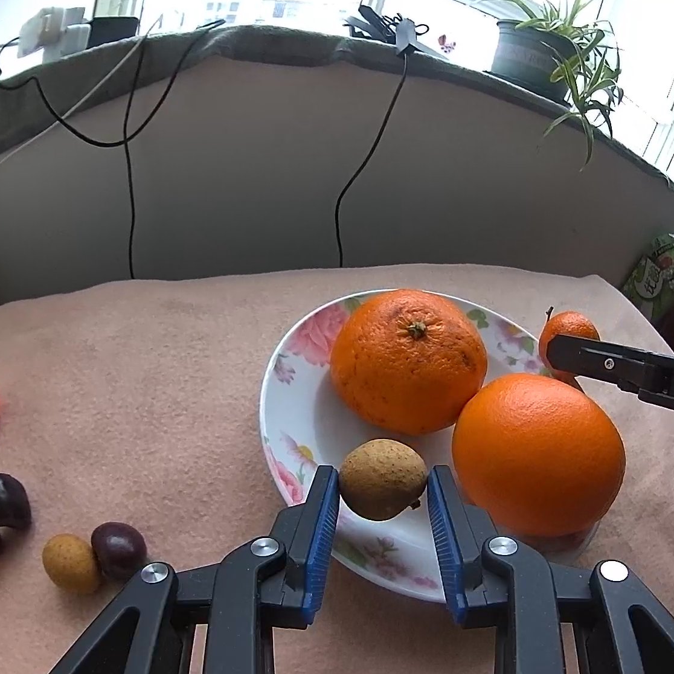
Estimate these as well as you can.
Operator: What's the distance between the dark plum @ (117, 542) and the small tan fruit @ (382, 476)?
Robot: Approximately 10.7 cm.
Operator: What's the small tan fruit @ (382, 476)'s width?
Robot: I'd put it at 2.8 cm.
Operator: How far away from the viewer does the dark plum @ (117, 542) sit?
Robot: I'd say 10.6 cm.
